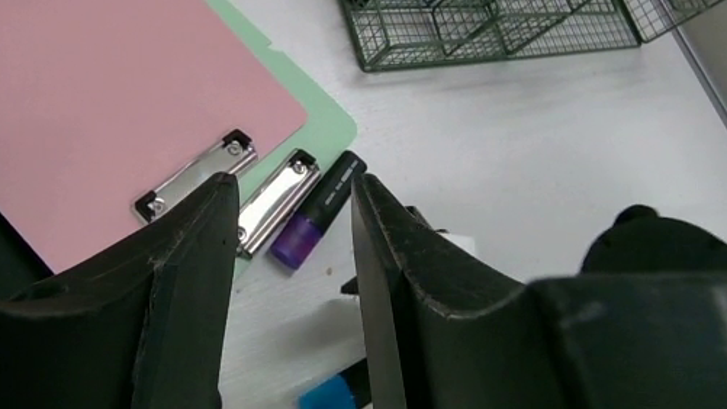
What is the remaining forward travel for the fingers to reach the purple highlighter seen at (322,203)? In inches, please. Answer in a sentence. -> Looking down the gripper's axis, the fingertips are behind the purple highlighter seen at (322,203) by 5.4 inches.
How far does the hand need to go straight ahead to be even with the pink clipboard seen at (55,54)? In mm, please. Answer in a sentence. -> Counting only the direction the gripper points, the pink clipboard seen at (55,54) is ahead of the jaw tips by 207 millimetres.
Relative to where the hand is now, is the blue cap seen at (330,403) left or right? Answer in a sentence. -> To grasp the blue cap seen at (330,403), the jaws have to slide right.
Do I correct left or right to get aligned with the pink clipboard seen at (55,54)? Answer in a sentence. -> Relative to the gripper, the pink clipboard seen at (55,54) is on the left.
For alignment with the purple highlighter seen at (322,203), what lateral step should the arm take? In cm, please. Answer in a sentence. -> The left-right offset of the purple highlighter seen at (322,203) with respect to the end effector is 1.1 centimetres to the right.
